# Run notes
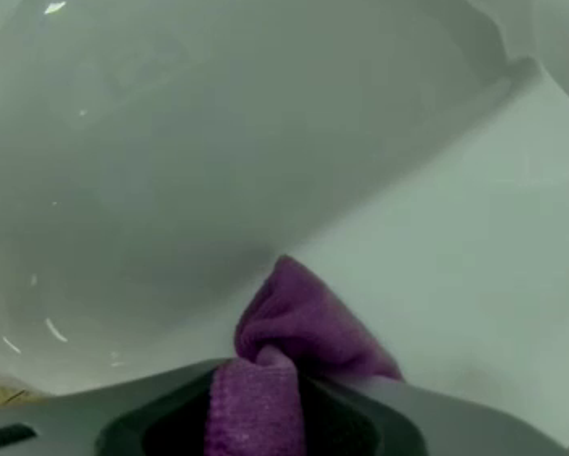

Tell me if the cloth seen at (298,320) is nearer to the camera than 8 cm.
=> No
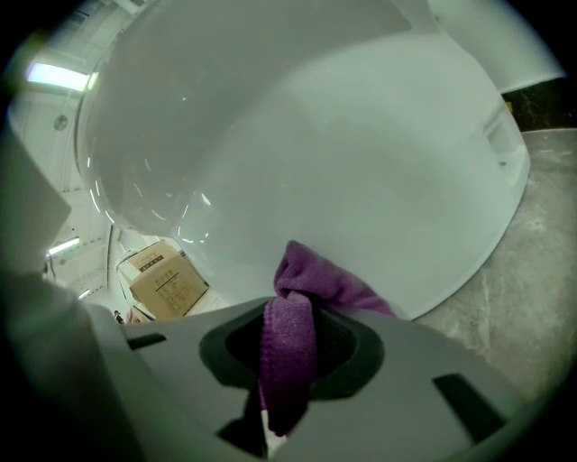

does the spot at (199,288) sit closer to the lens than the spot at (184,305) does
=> No
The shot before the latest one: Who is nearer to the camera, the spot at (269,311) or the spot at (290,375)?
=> The spot at (290,375)
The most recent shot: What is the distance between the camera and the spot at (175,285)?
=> Around 89.2 cm
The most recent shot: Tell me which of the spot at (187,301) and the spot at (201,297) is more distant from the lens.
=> The spot at (201,297)
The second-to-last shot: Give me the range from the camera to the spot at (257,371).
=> Around 8.3 cm
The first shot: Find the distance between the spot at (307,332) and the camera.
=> Around 10.0 cm
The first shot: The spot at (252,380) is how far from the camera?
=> Around 7.8 cm
